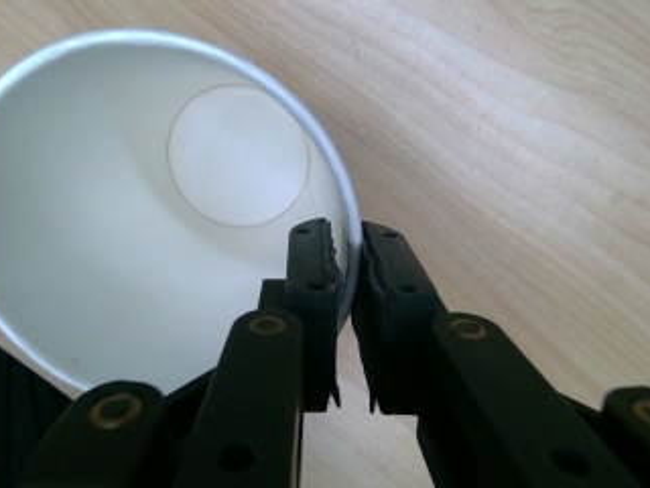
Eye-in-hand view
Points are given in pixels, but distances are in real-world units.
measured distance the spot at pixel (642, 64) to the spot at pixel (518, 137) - 0.07 m
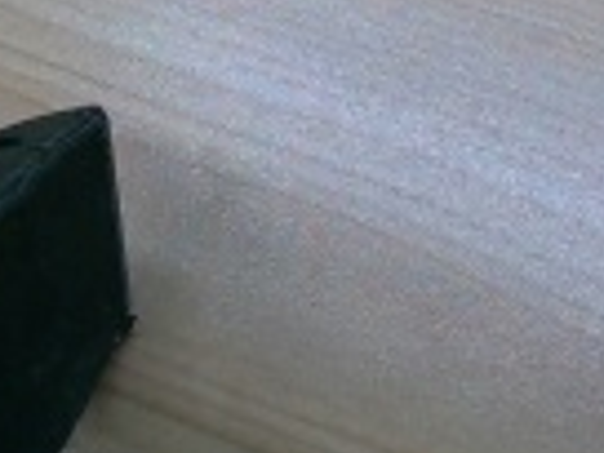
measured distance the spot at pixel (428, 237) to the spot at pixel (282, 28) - 0.03 m
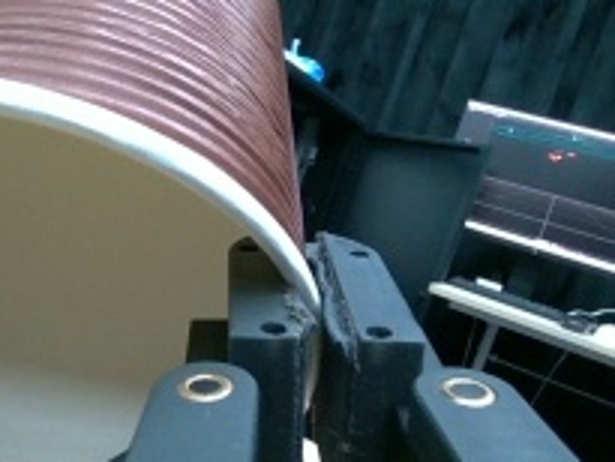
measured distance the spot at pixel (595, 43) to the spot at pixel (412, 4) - 0.59 m
